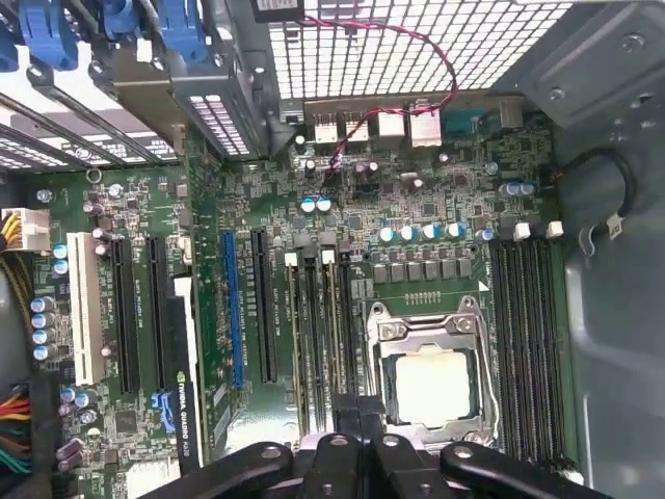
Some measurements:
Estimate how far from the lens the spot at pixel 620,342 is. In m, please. 0.22
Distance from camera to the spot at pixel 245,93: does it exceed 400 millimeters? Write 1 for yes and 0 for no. 0
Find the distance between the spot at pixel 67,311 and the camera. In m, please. 0.24
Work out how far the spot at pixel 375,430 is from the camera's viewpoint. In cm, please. 13
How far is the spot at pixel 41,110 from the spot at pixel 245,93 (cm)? 8
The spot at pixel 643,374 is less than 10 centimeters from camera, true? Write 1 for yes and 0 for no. 0
